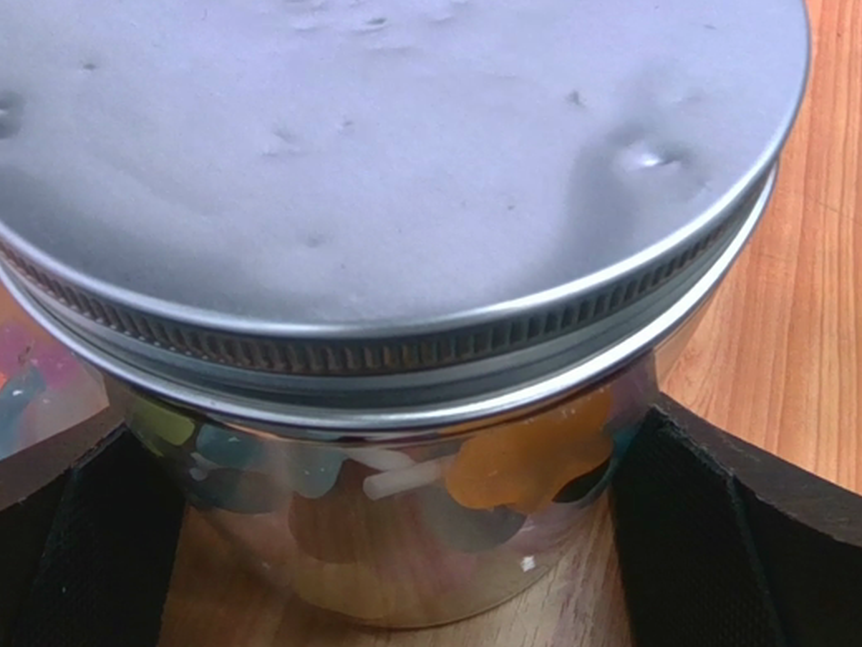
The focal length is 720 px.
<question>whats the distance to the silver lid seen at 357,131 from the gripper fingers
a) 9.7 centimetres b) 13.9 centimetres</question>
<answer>a</answer>
